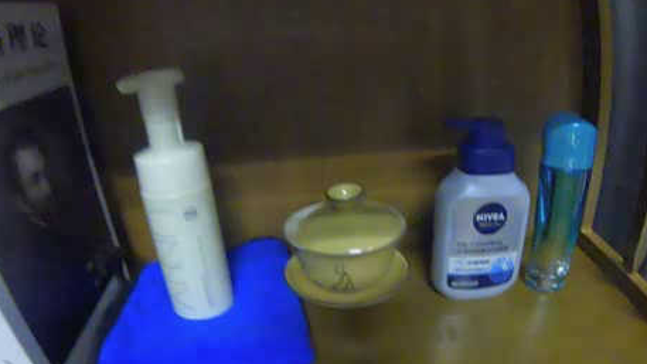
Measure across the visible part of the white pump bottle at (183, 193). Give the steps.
Actual size ≈ 4.4 cm
Opposite edges: (142, 203), (213, 187)
Size in the image = √((213 - 142)² + (203 - 187)²) = 73 px
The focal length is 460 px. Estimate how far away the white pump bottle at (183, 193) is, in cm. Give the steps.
Depth = focal length · actual size / size in the image = 460 · 4.4 / 73 = 27.7 cm
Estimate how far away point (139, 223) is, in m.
0.382
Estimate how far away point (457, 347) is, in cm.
26.3
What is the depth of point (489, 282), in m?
0.289
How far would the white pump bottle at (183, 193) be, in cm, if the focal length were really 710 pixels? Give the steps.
Depth = focal length · actual size / size in the image = 710 · 4.4 / 73 = 42.8 cm
